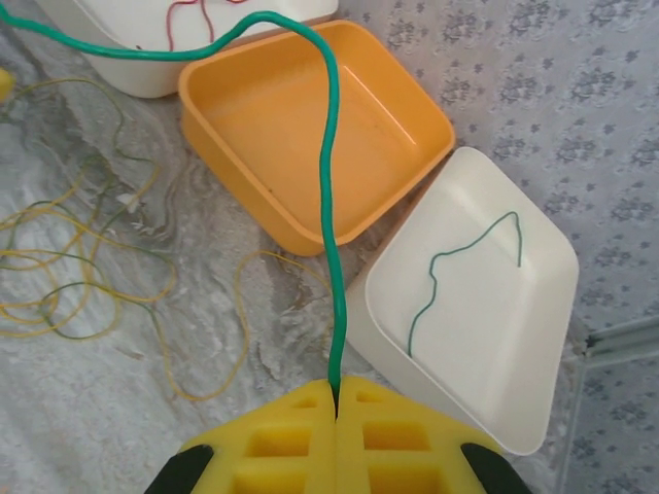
Given point [146, 182] and point [143, 355], return the one closer to the camera. Reply in plain English. Of point [146, 182] and point [143, 355], the lower depth value goes to point [143, 355].
I want to know how far point [199, 141] is from the camera. Reply in plain English. The camera is separated from point [199, 141] by 0.412 m.
Checking: how far is point [524, 419] from my camera right now? Reply in plain English. In camera coordinates, point [524, 419] has a depth of 0.444 m.
I'm trying to tell which is farther from the camera, point [354, 456] or point [452, 94]. Reply in plain English. For point [354, 456] versus point [452, 94], the deeper object is point [452, 94].
